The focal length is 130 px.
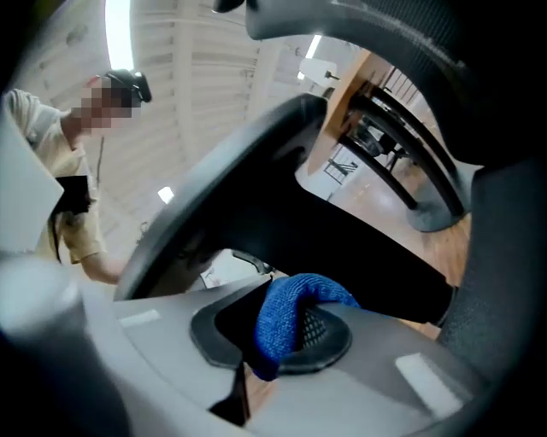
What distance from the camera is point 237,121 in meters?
2.52

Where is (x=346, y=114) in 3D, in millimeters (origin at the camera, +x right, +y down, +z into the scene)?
(303, -418, 421)

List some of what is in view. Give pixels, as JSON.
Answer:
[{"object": "blue cloth", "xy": [295, 318]}]

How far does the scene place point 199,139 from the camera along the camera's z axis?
7.038ft

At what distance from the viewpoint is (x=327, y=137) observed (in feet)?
1.59

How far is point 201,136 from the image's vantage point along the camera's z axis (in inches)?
83.90

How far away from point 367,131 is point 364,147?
0.559ft

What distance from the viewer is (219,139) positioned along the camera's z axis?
253.2 cm

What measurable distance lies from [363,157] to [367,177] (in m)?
2.08

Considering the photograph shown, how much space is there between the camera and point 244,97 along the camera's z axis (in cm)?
211.6

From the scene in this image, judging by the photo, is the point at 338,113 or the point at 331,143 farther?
the point at 331,143

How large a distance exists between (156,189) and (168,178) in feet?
1.06

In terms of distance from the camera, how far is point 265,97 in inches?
81.75

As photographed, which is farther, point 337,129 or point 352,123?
point 352,123

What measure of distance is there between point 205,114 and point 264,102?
1188 millimetres

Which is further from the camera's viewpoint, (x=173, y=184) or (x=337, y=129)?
(x=173, y=184)

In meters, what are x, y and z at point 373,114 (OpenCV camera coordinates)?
(0.394, -0.394, 0.358)

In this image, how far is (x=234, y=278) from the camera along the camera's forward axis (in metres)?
3.06
